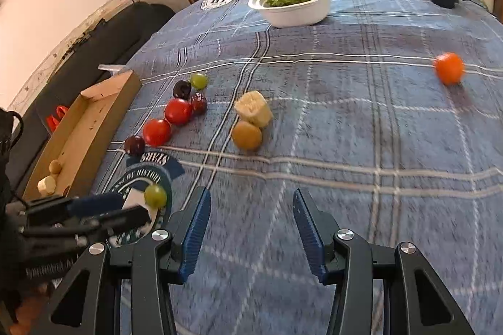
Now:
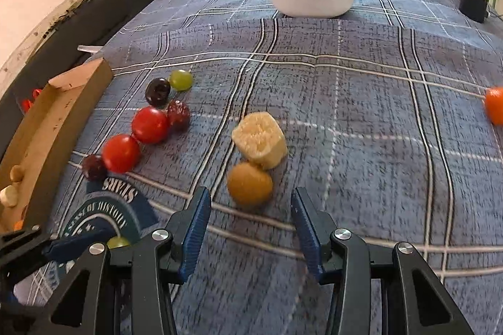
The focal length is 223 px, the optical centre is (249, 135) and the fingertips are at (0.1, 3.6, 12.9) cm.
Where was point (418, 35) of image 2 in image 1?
[380, 28]
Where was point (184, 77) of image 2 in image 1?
[201, 78]
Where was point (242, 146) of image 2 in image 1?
[240, 111]
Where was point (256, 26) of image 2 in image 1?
[253, 38]
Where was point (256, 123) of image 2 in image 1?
[249, 97]
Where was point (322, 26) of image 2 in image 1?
[302, 32]
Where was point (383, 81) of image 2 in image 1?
[345, 66]
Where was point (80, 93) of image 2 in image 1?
[115, 98]
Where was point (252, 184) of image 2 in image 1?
[247, 132]
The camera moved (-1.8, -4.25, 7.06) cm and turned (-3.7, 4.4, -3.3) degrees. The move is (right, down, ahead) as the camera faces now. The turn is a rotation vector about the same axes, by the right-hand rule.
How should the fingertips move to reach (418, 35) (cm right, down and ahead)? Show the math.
In image 1: (380, 28)
Lens distortion: too large to triangulate
Estimated depth: about 17.1 cm
Right of the camera: about 18.3 cm
Down from the camera: about -10.7 cm
Offset = (right, down, depth) - fingertips = (18.3, -10.7, 17.1) - (0.1, 3.6, 12.9) = (18.2, -14.3, 4.2) cm
Would the fingertips close on that exact spot? no
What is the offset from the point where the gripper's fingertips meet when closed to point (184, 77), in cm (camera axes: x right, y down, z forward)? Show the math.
In image 1: (201, 78)
Lens distortion: small
Corrected for the turn = (201, 78) rotated by (3.7, -4.4, 3.3) degrees = (186, 58)
Parallax in y = 58 - 77 = -19 px
Pixels from centre = 58 - 135 = -77 px
Depth = (focal length * move down - pixels from centre * move ahead) / parallax = (223 * (-4.25) - (-77) * 7.06) / (-19) = (-947.75 - (-543.62)) / (-19) = -404.13 / (-19) = 21.3 cm
Right of the camera: about -6.6 cm
Down from the camera: about -5.8 cm
Offset = (right, down, depth) - fingertips = (-6.6, -5.8, 21.3) - (0.1, 3.6, 12.9) = (-6.7, -9.4, 8.4) cm
Would the fingertips close on that exact spot? no
